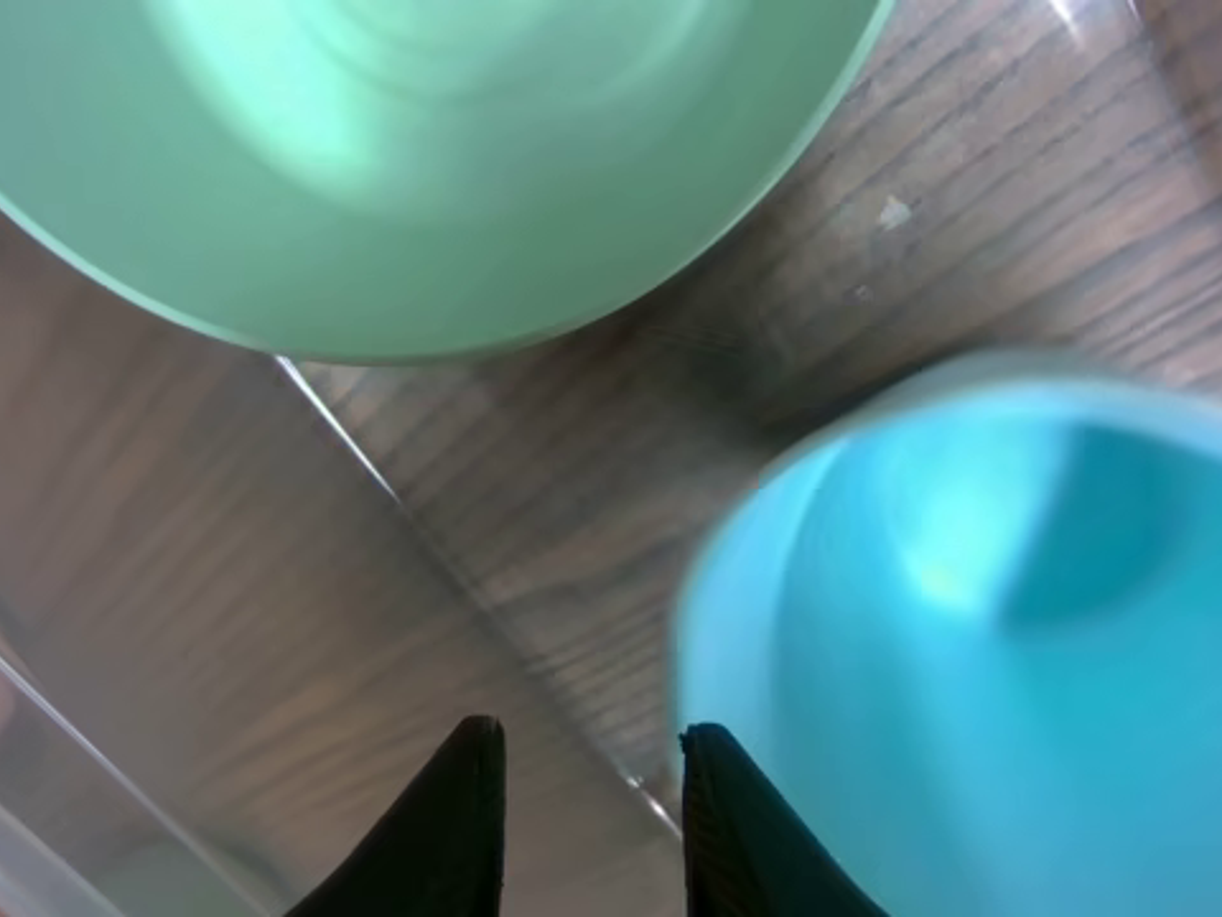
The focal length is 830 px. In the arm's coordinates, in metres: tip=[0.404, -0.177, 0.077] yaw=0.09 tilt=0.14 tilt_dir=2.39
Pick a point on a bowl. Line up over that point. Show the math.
Bowl: at (367, 179)
Spot straight below the gripper: (631, 482)
Gap right in the image ~ -0.043 m
Gap up in the image ~ 0.060 m
Image right, in the arm's axes = (cos(yaw), sin(yaw)) = (cos(0.09), sin(0.09)) = (0.996, 0.090)
Image up, in the arm's axes = (-sin(yaw), cos(yaw)) = (-0.090, 0.996)
Move = gap right * image right + gap up * image up = -0.043 * (0.996, 0.090) + 0.060 * (-0.090, 0.996) = (-0.048, 0.056) m
Target = tip + move = (0.404, -0.177) + (-0.048, 0.056) = (0.356, -0.121) m
Distance to move = sqrt((-0.048)**2 + 0.056**2) = 0.074 m
Lined up before the move (within 0.02 m)? 0.074 >= 0.02, so no
